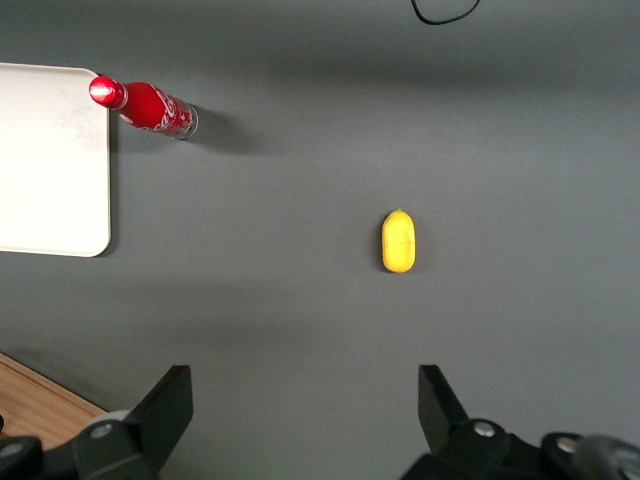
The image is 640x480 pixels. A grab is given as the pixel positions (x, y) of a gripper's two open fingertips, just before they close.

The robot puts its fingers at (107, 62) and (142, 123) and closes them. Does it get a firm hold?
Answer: Yes

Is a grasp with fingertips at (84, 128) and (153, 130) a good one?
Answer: No

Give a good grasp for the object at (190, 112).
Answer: [[120, 124], [137, 79]]

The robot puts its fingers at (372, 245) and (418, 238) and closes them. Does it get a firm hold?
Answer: Yes

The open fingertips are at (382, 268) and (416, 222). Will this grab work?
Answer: Yes

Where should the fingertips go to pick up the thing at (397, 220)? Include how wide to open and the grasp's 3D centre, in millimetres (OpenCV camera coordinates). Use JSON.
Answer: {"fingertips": [[373, 241], [417, 238]], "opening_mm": 61, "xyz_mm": [100, -1, 546]}

